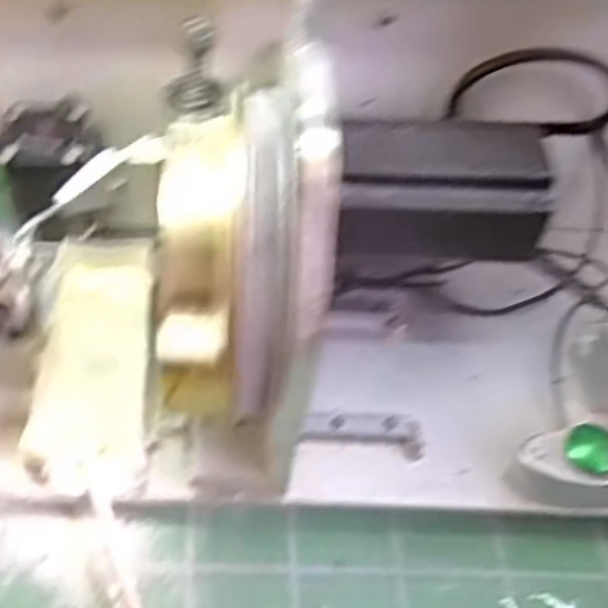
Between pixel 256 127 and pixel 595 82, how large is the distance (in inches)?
8.41

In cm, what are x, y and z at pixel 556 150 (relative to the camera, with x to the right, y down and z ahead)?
(13.1, -8.2, 48.4)

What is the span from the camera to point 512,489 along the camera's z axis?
41.3cm

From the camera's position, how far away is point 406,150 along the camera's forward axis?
40.5 centimetres

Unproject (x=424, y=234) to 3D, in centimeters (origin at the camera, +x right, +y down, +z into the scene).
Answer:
(5.9, -3.5, 45.1)

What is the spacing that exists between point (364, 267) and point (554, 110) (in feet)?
0.394

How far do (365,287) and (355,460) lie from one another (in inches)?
3.97

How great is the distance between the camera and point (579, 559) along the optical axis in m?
0.425

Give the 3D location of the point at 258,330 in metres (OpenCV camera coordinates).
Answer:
(-0.015, 0.008, 0.273)

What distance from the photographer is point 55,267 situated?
0.432 m

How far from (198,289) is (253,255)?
24 millimetres

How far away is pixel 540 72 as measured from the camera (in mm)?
431

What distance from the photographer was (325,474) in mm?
409

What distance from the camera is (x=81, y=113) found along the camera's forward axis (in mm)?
419

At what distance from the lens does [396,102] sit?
444mm

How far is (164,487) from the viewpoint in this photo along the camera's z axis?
0.400 m
